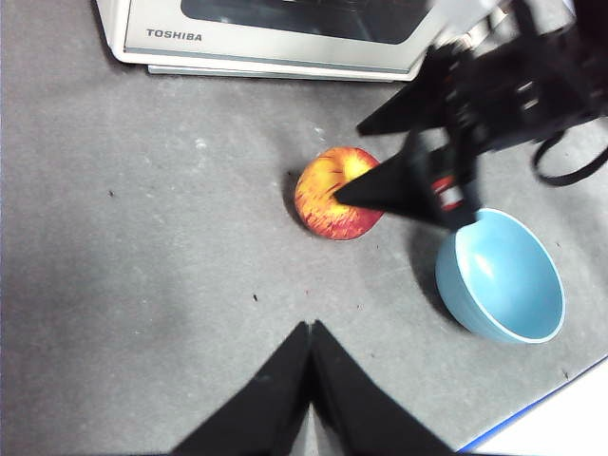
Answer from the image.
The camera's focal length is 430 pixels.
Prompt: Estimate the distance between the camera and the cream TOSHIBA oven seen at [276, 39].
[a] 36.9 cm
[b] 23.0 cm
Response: a

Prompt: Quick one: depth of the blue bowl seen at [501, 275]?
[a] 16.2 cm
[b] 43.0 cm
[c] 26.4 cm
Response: b

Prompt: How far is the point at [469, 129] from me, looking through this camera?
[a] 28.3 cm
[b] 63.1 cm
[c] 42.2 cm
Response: a

